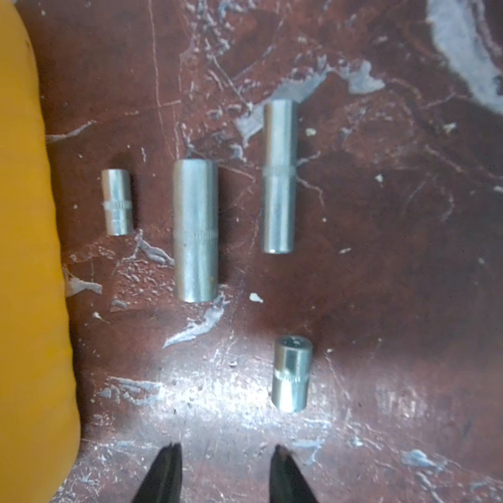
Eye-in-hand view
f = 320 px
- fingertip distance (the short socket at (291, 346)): 45 millimetres.
